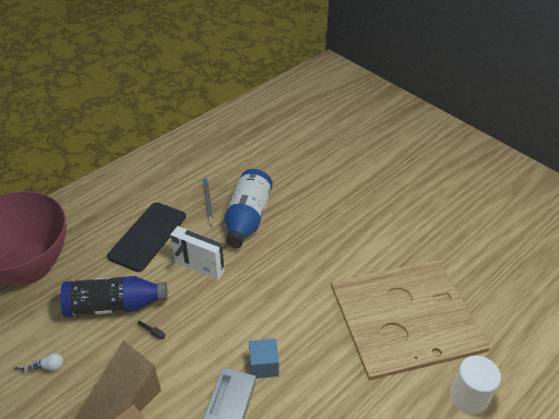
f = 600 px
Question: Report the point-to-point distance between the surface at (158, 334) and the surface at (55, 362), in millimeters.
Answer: 154

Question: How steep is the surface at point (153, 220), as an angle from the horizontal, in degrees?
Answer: 0

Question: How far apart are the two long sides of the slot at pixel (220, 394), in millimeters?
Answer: 12

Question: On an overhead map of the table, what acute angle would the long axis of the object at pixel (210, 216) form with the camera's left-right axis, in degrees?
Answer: 80

